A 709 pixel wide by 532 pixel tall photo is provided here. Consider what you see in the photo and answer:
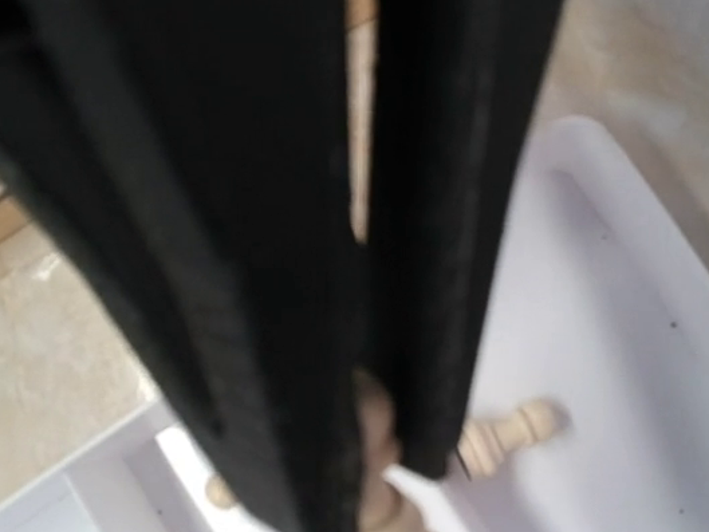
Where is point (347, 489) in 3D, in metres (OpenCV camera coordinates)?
(-0.001, 0.021, 0.063)

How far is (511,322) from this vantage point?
0.610 feet

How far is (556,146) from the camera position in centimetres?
19.2

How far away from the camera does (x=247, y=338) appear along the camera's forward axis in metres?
0.05

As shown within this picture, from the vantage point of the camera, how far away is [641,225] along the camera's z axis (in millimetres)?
184

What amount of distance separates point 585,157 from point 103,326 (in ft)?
0.50

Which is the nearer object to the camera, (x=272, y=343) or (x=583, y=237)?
(x=272, y=343)

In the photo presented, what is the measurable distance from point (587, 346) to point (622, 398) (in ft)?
0.06

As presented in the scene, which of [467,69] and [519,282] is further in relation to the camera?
[519,282]

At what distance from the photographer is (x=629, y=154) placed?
7.46 inches

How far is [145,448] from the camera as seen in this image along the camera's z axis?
0.643 ft

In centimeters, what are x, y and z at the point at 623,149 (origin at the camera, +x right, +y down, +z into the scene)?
(7.8, -3.4, 18.9)

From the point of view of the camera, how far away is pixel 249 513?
0.07 m

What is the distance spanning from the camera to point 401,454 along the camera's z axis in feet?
0.24

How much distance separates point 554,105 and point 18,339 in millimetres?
183

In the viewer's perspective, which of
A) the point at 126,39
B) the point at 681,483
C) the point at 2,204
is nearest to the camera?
the point at 126,39

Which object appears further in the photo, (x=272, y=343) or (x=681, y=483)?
(x=681, y=483)

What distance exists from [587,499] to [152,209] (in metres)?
0.17

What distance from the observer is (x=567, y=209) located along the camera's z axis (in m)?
0.19

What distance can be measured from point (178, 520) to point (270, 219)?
17.5 centimetres

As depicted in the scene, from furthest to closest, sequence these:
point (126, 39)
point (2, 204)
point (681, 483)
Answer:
point (2, 204) > point (681, 483) > point (126, 39)

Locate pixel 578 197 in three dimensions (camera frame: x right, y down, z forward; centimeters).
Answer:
(6.4, -1.9, 18.8)

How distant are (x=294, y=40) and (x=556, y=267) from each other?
0.528 ft
